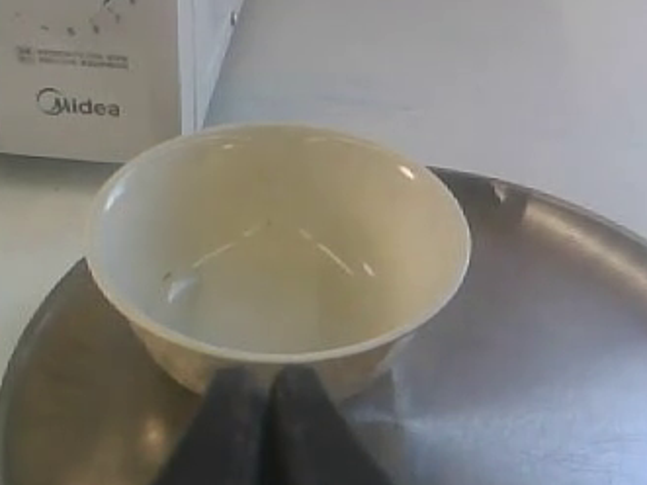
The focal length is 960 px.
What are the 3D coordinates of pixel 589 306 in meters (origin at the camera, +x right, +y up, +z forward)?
(0.102, -0.024, 0.384)

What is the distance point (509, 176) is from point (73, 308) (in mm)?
218

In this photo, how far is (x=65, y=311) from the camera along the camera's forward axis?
1.172ft

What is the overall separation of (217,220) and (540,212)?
14.1cm

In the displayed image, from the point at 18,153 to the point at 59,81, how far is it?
4.7cm

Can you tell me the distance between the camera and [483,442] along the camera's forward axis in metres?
0.324

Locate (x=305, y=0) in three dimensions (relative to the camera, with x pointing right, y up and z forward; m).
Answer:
(-0.011, 0.155, 0.613)

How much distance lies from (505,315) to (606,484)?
7.8 centimetres

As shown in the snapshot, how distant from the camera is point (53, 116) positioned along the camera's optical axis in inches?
15.93

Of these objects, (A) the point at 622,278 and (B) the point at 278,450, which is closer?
(B) the point at 278,450

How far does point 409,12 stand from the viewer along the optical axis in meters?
0.609

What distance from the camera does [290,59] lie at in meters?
0.545

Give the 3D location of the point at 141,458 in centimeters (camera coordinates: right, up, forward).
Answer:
(-5.8, -6.9, 30.8)

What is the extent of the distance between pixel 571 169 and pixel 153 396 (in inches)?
9.74

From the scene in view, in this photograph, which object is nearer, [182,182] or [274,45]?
[182,182]

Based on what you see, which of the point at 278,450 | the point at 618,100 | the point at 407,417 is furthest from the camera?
the point at 618,100

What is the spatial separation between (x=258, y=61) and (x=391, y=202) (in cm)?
21.6

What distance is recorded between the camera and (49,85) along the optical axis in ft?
1.290

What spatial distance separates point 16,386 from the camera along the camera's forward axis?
12.86 inches

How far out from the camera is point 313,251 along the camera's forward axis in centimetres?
38.0

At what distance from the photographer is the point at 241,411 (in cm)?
10.3

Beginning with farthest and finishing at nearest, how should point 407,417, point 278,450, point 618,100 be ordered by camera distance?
1. point 618,100
2. point 407,417
3. point 278,450
